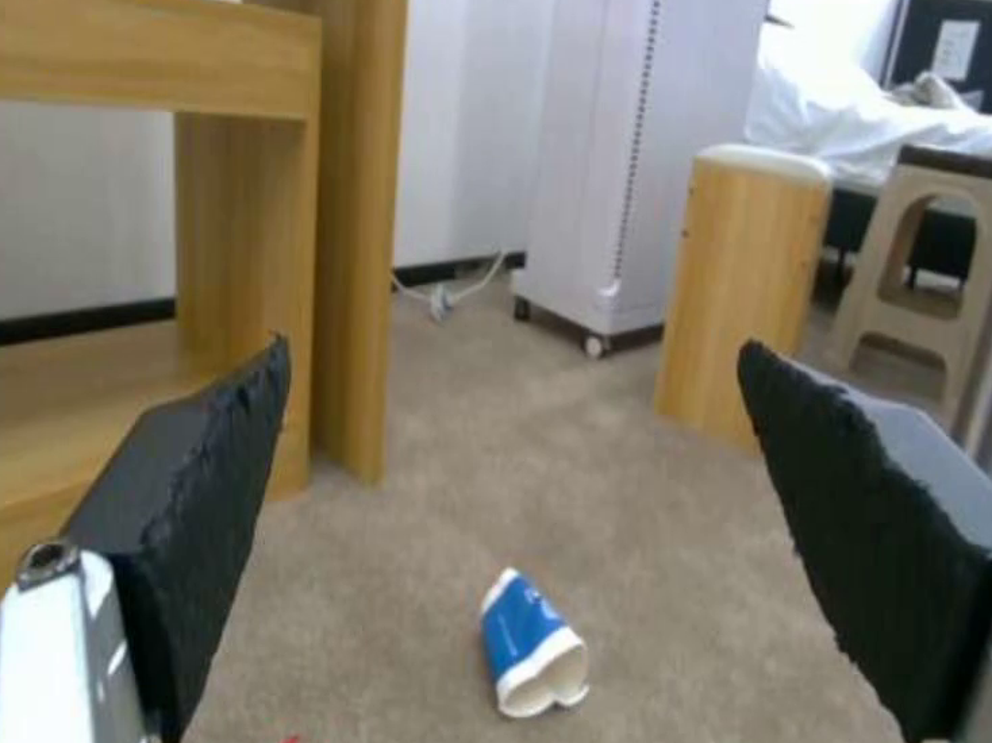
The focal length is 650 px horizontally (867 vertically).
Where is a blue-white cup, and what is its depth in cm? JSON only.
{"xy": [530, 645], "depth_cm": 64.0}
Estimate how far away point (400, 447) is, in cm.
104.8
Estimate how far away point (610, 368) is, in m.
1.478
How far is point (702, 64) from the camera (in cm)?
142.3
